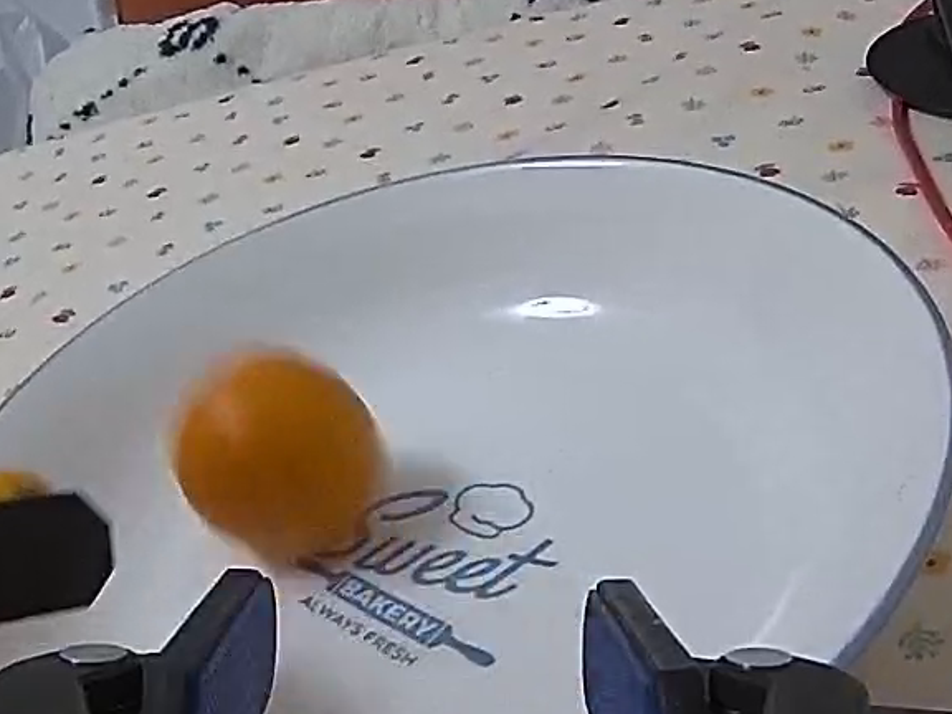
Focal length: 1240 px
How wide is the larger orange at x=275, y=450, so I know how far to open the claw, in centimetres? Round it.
4 cm.
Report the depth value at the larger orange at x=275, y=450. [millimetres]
235 mm.
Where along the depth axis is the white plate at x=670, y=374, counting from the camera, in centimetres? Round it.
27 cm.
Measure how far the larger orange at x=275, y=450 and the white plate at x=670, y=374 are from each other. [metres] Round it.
0.09 m.
